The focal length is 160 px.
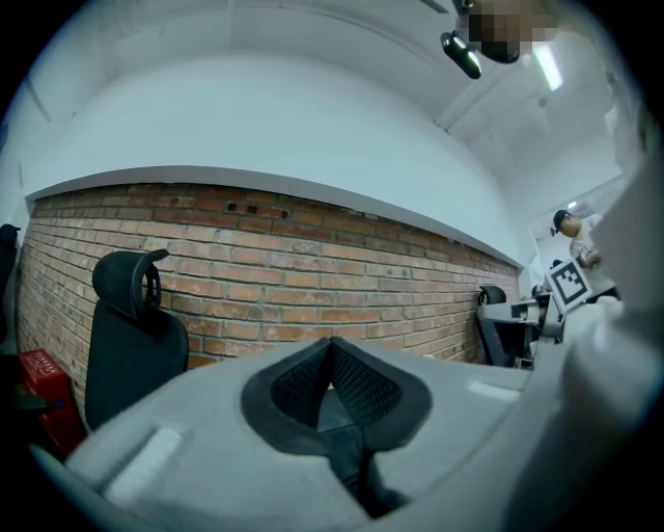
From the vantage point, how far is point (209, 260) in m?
0.422

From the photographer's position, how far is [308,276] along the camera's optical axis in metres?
0.515

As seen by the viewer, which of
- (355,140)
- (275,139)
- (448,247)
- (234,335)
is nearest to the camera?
(234,335)

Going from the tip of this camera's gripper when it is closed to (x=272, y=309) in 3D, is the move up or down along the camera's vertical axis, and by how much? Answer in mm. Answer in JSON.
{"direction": "down", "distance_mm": 86}

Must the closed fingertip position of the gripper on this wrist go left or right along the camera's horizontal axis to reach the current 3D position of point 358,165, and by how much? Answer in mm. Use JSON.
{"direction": "right", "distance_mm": 93}

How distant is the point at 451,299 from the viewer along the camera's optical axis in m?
0.732

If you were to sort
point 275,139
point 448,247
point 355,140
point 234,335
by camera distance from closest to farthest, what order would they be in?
point 234,335, point 275,139, point 355,140, point 448,247

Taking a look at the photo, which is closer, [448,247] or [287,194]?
[287,194]

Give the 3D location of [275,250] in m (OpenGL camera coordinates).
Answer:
(-0.184, 0.043, -0.499)

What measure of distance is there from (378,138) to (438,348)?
1070 millimetres

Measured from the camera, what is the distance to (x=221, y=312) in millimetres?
403

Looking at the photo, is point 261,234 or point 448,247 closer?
point 261,234

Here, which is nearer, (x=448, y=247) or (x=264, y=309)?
(x=264, y=309)

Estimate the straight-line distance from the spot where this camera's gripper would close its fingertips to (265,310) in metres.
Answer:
0.408

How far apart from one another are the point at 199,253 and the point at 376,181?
2.160ft

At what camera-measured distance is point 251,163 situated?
39.1 cm

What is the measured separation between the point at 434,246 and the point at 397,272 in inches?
13.04

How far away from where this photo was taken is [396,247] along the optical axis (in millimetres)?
668

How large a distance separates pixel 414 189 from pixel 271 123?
64.2 cm

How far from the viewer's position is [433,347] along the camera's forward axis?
62.2cm

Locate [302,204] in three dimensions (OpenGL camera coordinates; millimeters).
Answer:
(-109, 227, -566)

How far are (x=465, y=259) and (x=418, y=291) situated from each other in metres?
0.564

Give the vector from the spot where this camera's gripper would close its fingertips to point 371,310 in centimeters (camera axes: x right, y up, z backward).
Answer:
(14.4, -12.0, -45.2)

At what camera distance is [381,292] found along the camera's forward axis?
1.941 ft

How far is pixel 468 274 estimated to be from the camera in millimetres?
843

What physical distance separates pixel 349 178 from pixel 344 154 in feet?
0.403

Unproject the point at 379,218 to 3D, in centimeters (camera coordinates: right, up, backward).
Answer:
(21.5, 20.3, -67.1)
